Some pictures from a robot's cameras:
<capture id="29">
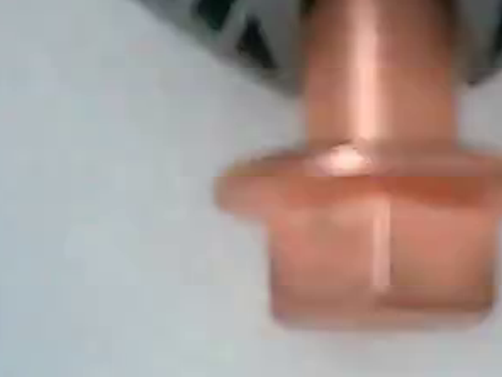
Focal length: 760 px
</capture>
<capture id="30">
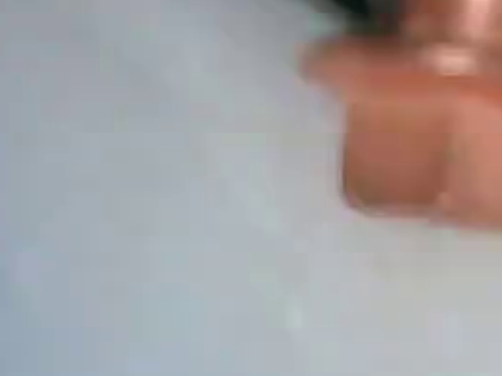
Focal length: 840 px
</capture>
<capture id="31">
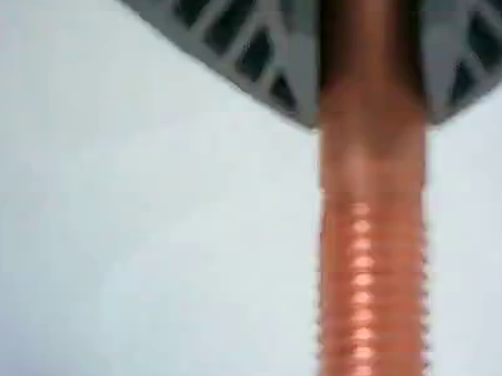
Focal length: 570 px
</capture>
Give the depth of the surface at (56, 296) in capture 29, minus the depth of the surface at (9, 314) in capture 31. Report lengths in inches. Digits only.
-4.1

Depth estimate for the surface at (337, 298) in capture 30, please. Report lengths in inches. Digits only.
5.5

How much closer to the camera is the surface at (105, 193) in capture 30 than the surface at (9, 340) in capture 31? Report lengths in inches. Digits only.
3.4

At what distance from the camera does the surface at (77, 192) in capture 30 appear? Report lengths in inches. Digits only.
6.2

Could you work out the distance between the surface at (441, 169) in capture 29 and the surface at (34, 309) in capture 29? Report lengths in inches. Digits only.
3.2

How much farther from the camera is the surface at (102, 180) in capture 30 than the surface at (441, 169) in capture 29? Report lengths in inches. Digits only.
2.8

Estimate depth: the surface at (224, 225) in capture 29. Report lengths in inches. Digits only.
5.1

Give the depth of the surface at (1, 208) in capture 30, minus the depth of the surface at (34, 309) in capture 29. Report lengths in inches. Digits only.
1.2

